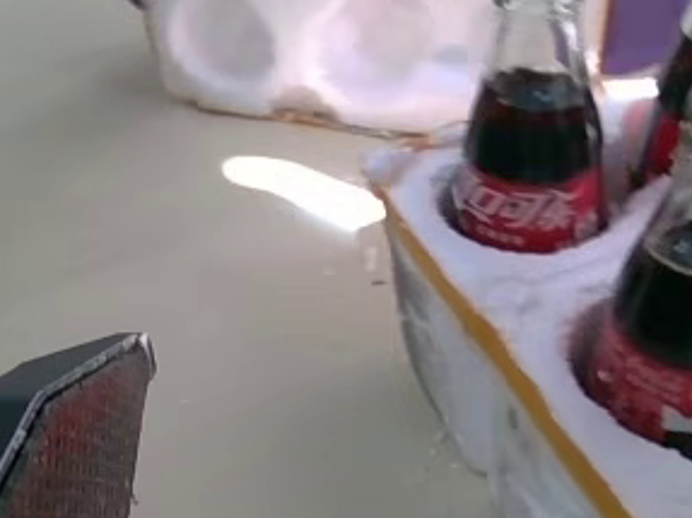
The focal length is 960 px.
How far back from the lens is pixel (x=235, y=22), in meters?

Pixel (x=235, y=22) sits 0.532 meters from the camera.

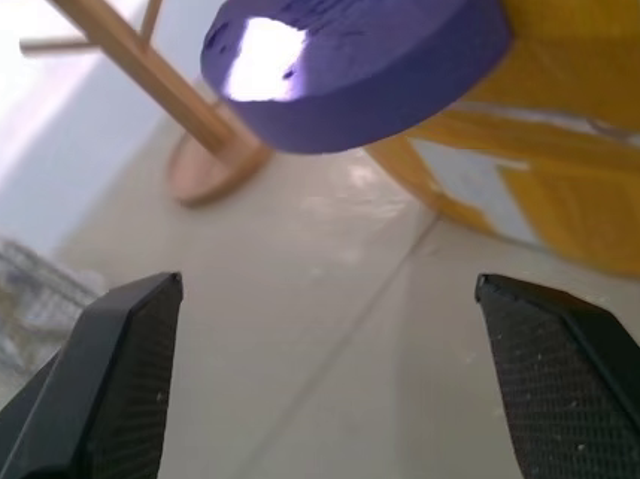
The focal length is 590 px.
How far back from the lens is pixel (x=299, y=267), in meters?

Pixel (x=299, y=267) sits 0.363 meters from the camera.

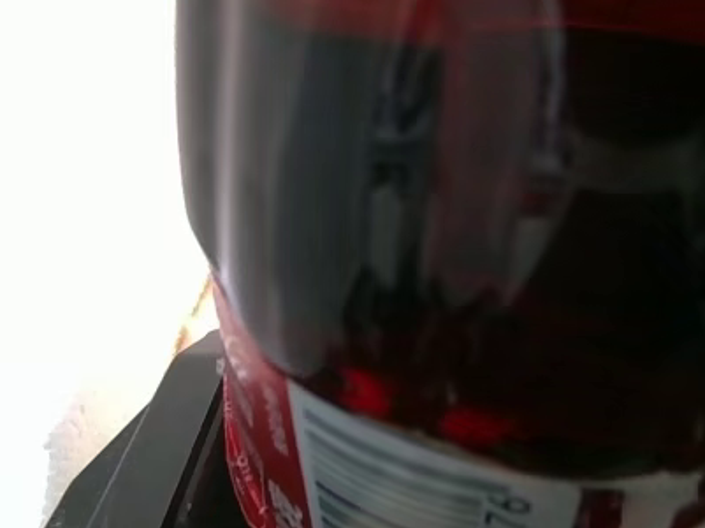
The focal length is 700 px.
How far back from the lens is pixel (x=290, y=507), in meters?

Pixel (x=290, y=507) sits 0.058 meters from the camera.

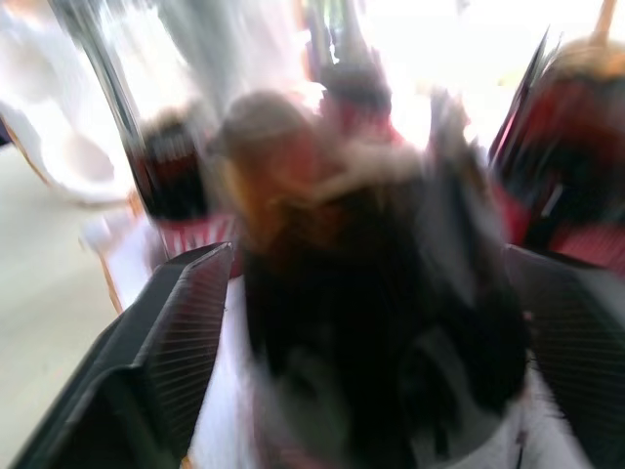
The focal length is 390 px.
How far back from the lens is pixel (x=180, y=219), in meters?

Pixel (x=180, y=219) sits 0.135 meters from the camera.

